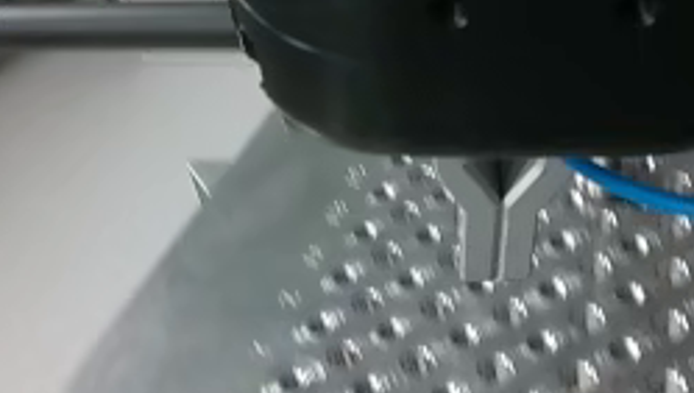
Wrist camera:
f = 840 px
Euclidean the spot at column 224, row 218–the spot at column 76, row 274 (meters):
1.24
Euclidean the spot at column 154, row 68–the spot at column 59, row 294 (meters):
0.72
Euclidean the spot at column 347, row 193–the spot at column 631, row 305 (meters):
0.10
